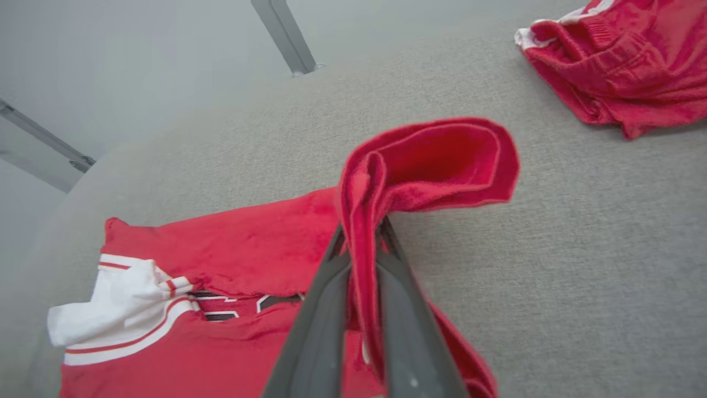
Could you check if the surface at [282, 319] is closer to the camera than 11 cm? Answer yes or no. No.
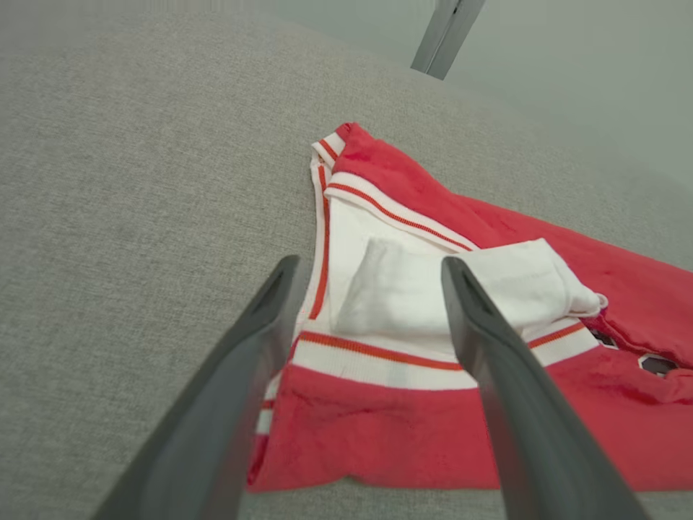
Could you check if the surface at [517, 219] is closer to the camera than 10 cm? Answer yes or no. No.
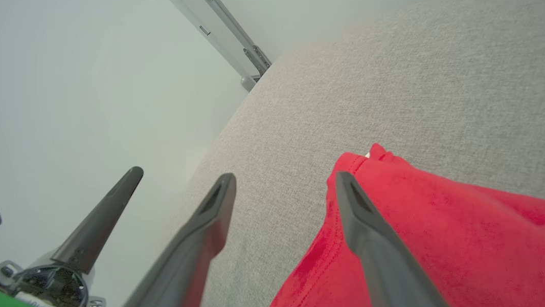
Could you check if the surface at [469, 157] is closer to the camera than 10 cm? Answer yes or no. No.
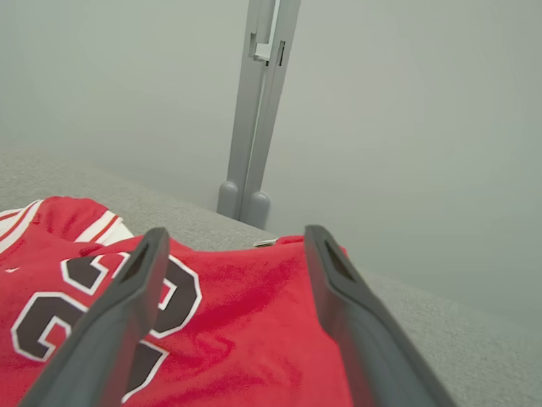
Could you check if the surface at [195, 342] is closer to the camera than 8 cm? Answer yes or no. No.
